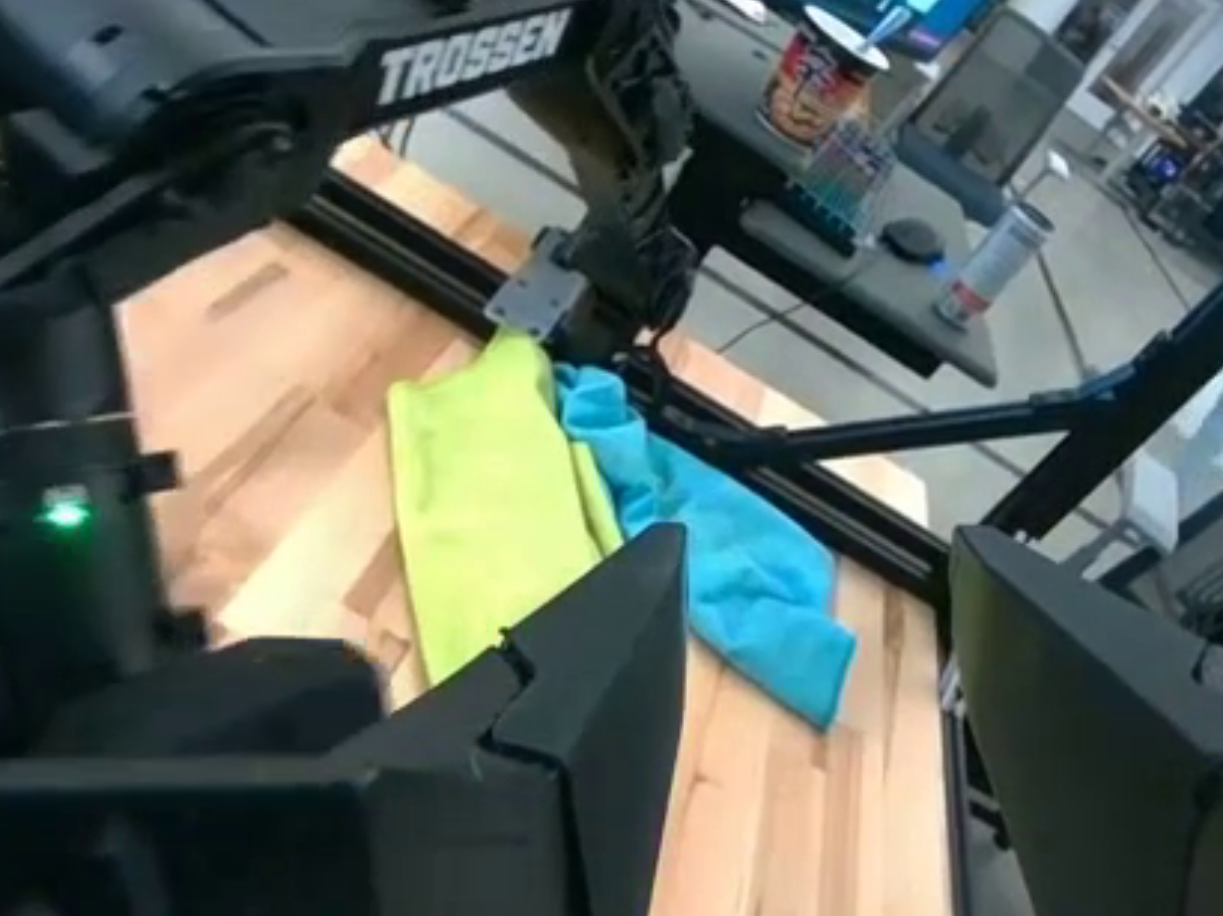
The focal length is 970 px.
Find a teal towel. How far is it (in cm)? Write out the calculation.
Location: (762, 571)
Edges: (562, 418), (847, 668)
Apparent size = √((847 - 562)² + (668 - 418)²) = 379 px
Real size ≈ 25.8 cm
Distance = focal length × real size / apparent size = 970 × 25.8 / 379 = 66.0 cm
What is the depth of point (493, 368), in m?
0.69
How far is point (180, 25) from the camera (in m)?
0.21
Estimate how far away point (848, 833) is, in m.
0.58
